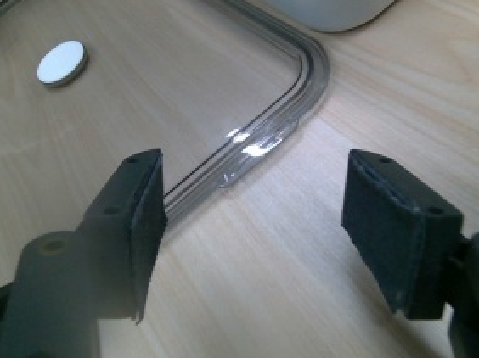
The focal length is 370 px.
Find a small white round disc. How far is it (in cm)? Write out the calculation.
Pixel: (63, 61)
Edge pixels: (44, 82), (81, 45)
Size in pixels = √((81 − 44)² + (82 − 45)²) = 52 px
Actual size ≈ 3.3 cm
Distance from the camera = focal length × actual size / size in pixels = 370 × 3.3 / 52 = 23.5 cm
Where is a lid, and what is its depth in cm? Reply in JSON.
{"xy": [196, 82], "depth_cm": 19.0}
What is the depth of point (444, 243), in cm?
6.8
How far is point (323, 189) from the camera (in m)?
0.138
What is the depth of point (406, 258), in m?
0.071
